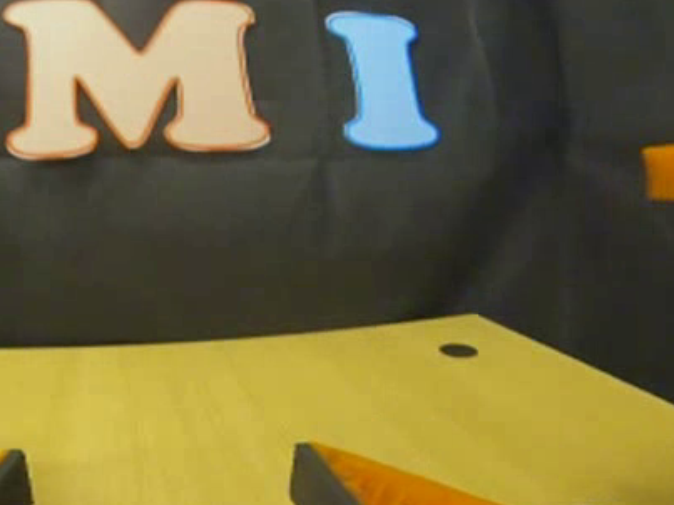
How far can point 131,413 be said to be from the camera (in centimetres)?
55.2

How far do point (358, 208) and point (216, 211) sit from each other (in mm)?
228

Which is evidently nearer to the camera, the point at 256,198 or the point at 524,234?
the point at 256,198

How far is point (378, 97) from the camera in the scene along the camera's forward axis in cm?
80.4

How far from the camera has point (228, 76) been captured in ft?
2.32

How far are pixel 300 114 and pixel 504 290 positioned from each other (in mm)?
571

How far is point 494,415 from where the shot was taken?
668 millimetres

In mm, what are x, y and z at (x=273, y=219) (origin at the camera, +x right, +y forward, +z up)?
(-94, 781, 55)

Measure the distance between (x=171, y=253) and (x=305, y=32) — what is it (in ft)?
1.44

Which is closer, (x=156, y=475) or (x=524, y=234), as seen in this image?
(x=156, y=475)

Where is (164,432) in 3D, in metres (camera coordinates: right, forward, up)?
(-0.177, 0.522, -0.226)

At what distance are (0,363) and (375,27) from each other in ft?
2.69

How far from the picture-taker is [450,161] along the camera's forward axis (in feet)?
2.90

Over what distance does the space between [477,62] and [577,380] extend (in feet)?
2.09

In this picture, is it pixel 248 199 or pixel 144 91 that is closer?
pixel 144 91

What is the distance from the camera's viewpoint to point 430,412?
658 mm

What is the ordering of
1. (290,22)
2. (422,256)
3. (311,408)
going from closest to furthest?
(311,408) → (290,22) → (422,256)

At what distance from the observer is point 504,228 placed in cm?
98.2

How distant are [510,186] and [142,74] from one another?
682 millimetres

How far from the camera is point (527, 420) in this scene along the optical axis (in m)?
0.66

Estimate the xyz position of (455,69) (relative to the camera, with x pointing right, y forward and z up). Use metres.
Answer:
(0.236, 0.892, 0.363)

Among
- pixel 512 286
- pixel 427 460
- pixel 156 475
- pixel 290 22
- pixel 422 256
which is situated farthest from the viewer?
pixel 512 286

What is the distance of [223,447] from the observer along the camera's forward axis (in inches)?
20.23
